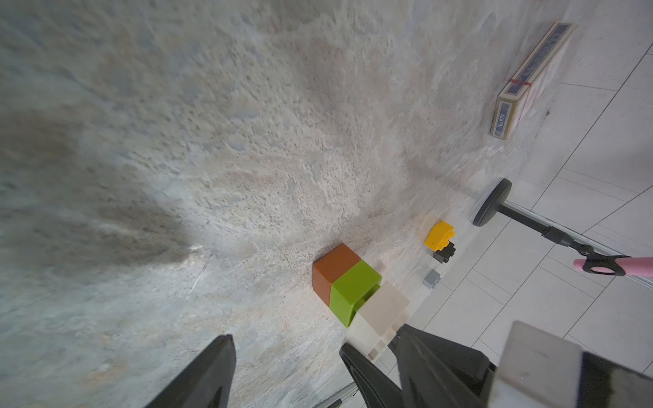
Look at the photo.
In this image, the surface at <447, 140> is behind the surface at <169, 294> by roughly 0.102 metres.
